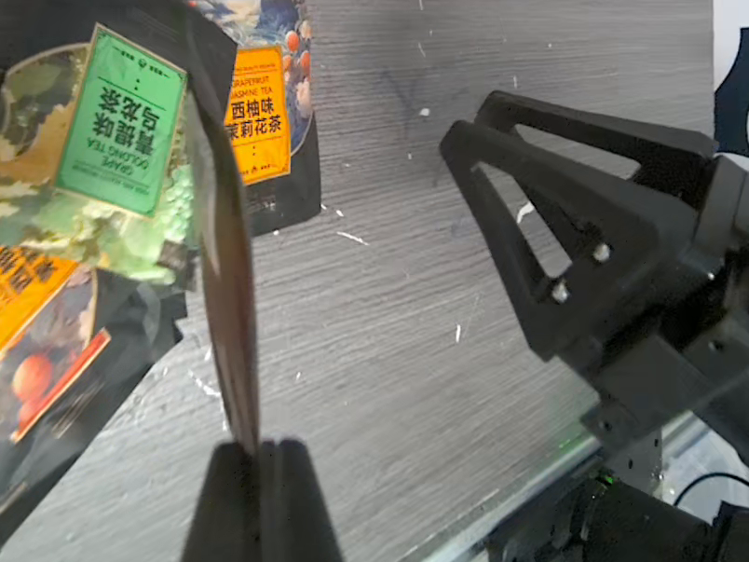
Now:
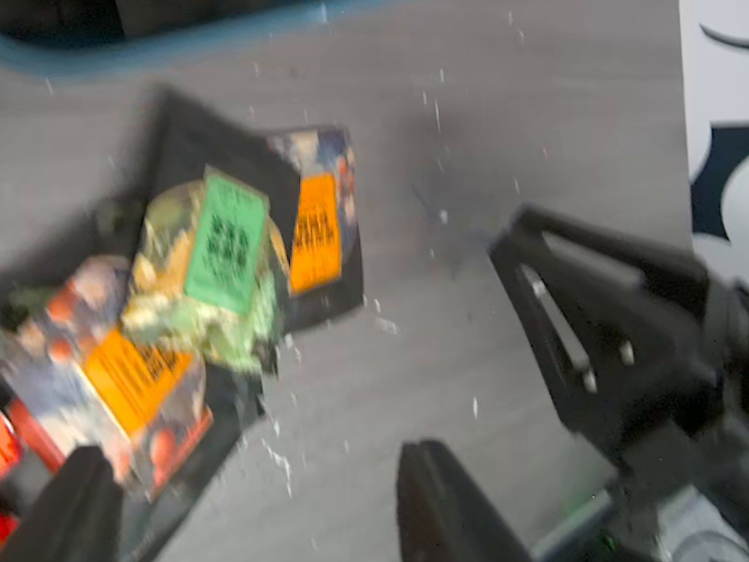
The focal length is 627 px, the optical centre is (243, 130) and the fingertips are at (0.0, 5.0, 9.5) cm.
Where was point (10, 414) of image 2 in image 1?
out of view
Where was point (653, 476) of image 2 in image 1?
[637, 403]
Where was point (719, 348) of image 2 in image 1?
[722, 238]
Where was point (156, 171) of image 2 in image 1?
[28, 28]
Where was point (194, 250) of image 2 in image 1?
[74, 129]
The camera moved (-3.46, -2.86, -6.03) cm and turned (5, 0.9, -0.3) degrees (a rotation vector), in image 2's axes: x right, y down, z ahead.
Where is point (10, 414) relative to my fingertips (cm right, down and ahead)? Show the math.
In image 1: out of view, so can't triangulate
Estimated depth ≈ 21.0 cm
Right of the camera ≈ -7.8 cm
Down from the camera ≈ 8.9 cm
From the fingertips = (right, down, depth) - fingertips = (-7.8, 8.9, 21.0) - (0.0, 5.0, 9.5) = (-7.8, 3.9, 11.5) cm
Would the fingertips close on that exact spot? no
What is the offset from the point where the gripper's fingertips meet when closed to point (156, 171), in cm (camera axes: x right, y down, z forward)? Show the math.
In image 1: (28, 28)
Lens distortion: small
With the camera's turn undone = (28, 28) rotated by (-5, -0.9, 0.3) degrees = (20, 82)
Parallax in x = 20 - 156 = -136 px
Pixels from centre = 20 - 243 = -223 px
Depth = (focal length × move right - pixels from centre × move ahead) / parallax = (627 × (-3.46) - (-223) × (-6.03)) / (-136) = (-2169.42 - 1344.69) / (-136) = -3514.11 / (-136) = 25.8 cm
Right of the camera = (x - centre x) × depth / focal length = (156 - 243) × 25.8 / 627 = -3.6 cm
Down from the camera = (y - centre y) × depth / focal length = (171 - 130) × 25.8 / 627 = 1.7 cm
From the fingertips = (right, down, depth) - fingertips = (-3.6, 1.7, 25.8) - (0.0, 5.0, 9.5) = (-3.6, -3.3, 16.3) cm
Would the fingertips close on that exact spot? no
